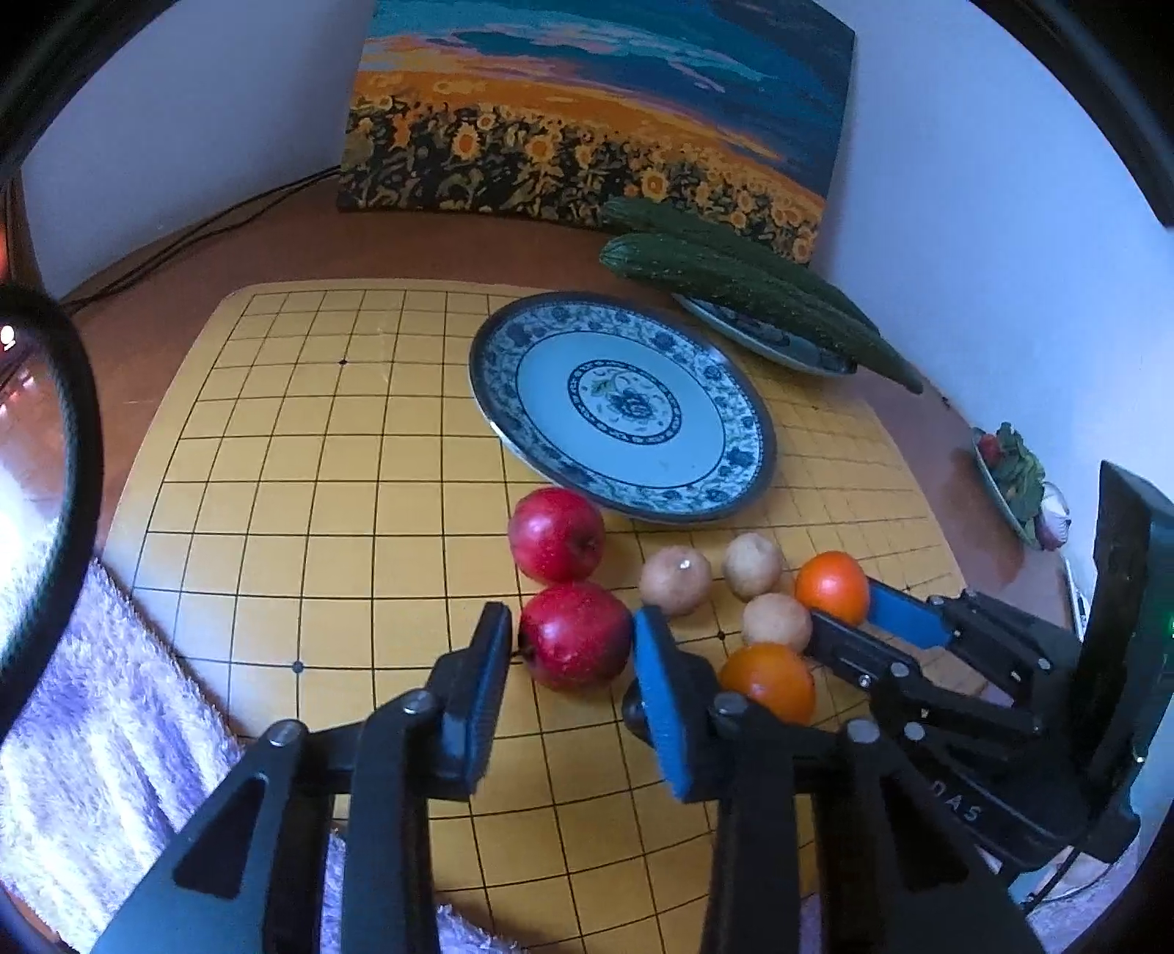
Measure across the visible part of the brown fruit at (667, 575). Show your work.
Real size ≈ 2.3 cm
Edge pixels: (643, 563), (707, 595)
Apparent size = sqrt((707 - 643)^2 + (595 - 563)^2) = 72 px
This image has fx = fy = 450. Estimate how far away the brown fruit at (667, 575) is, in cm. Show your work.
Depth = focal length * real size / apparent size = 450 * 2.3 / 72 = 14.4 cm
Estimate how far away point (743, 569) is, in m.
0.15
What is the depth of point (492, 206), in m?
0.32
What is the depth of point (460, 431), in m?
0.17
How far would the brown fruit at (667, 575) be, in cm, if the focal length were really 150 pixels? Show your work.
Depth = focal length * real size / apparent size = 150 * 2.3 / 72 = 4.8 cm
